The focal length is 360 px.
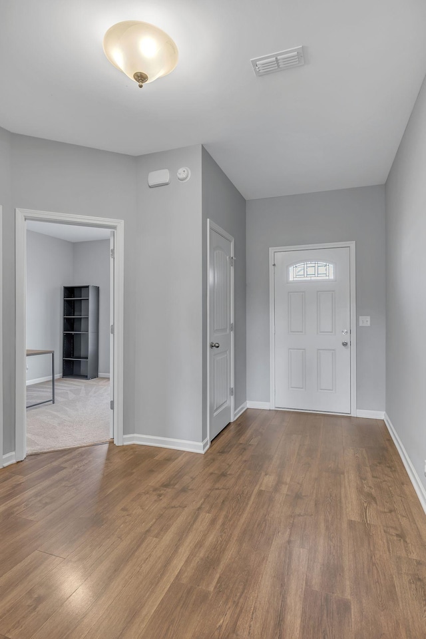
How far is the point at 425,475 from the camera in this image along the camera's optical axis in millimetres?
2209

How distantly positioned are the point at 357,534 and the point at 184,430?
5.39 feet

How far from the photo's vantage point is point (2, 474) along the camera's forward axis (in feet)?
8.92

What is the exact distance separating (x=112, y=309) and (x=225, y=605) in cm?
247

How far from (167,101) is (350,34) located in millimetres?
1210

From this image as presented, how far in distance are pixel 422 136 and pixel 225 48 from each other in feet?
4.48

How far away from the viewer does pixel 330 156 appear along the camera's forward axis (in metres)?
3.43

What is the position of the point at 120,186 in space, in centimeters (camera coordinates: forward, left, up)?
(335, 87, 125)

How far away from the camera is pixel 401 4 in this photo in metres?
1.72

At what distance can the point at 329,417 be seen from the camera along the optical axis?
13.8 feet

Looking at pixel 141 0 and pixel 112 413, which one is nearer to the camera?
pixel 141 0

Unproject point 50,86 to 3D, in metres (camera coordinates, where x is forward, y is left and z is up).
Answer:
(2.34, 1.06, 1.52)

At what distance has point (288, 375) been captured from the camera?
177 inches

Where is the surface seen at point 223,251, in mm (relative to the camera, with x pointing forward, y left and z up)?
(3781, -109, 720)

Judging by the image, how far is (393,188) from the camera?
3.52 m

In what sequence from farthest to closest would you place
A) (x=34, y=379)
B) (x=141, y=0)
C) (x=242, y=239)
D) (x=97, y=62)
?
(x=34, y=379) > (x=242, y=239) > (x=97, y=62) > (x=141, y=0)

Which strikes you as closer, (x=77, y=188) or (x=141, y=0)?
(x=141, y=0)

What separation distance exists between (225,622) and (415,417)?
73.3 inches

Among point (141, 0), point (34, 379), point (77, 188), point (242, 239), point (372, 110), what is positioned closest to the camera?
point (141, 0)

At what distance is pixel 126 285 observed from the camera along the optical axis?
3.36 meters

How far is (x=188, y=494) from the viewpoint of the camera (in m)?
2.42

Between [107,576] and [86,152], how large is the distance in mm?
3167

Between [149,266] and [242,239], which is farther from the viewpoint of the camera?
[242,239]
